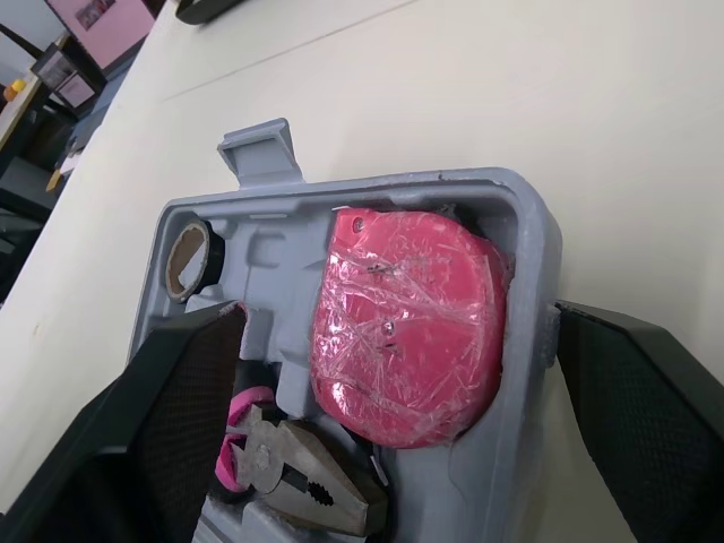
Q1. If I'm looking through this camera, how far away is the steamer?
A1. I don't see the steamer anywhere in the frame.

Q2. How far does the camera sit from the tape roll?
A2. 0.194 m

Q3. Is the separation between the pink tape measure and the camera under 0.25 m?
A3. yes

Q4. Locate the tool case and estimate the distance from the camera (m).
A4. column 529, row 238, 0.092 m

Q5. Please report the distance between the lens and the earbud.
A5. I don't see an earbud.

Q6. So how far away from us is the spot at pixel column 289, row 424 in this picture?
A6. 0.136 m

